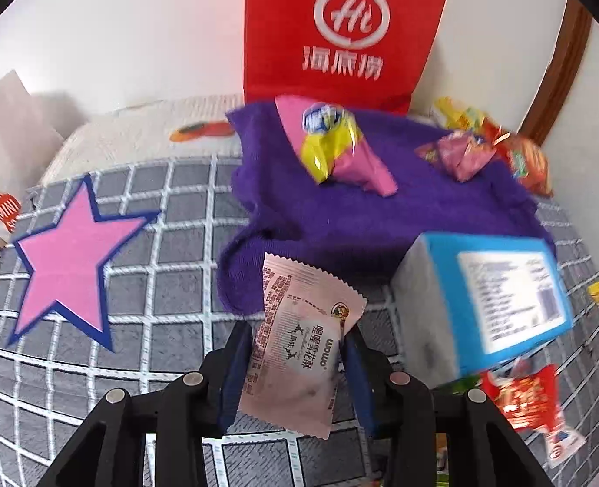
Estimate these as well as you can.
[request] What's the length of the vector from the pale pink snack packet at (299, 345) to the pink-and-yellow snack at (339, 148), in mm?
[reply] About 171 mm.
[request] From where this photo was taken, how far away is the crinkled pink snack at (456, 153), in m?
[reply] 0.259 m, roughly.
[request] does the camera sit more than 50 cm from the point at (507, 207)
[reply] No
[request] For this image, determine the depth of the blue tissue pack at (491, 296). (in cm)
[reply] Its depth is about 12.6 cm.
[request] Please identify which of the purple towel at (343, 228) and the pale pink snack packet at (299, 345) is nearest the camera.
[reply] The pale pink snack packet is closest.
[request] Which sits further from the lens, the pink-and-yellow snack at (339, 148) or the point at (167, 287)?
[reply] I'd go with the pink-and-yellow snack at (339, 148).
